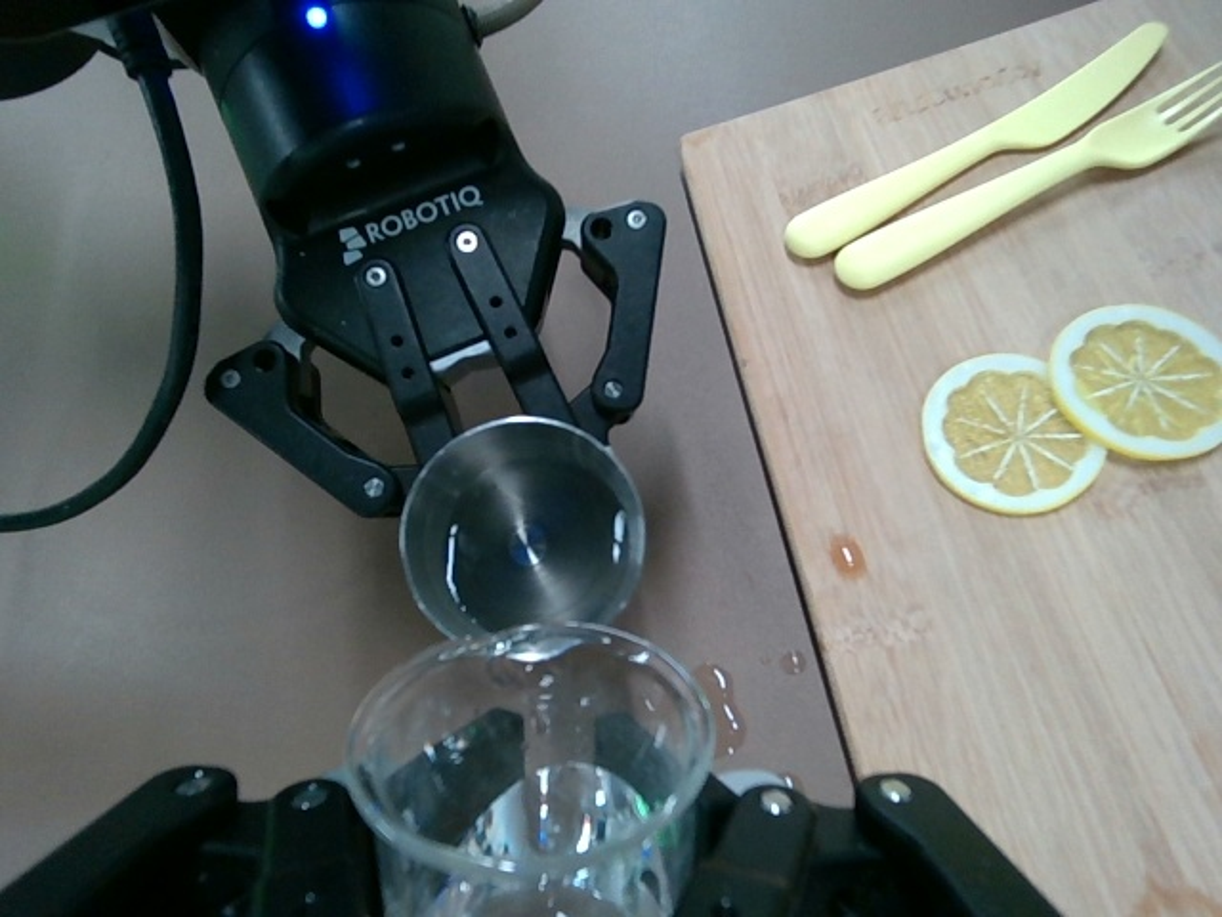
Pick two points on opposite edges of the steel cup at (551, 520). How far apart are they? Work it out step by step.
Real span ~ 5.2 cm
Edge pixels: (400, 535), (642, 512)
Span in pixels = sqrt((642 - 400)**2 + (535 - 512)**2) = 243 px
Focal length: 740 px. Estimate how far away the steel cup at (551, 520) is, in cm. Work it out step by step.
Depth = focal length * real span / span in pixels = 740 * 5.2 / 243 = 15.8 cm
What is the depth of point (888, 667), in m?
0.234
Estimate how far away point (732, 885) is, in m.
0.088
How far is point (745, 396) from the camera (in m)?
0.298
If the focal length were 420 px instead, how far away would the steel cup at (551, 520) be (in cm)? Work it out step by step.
Depth = focal length * real span / span in pixels = 420 * 5.2 / 243 = 9.0 cm
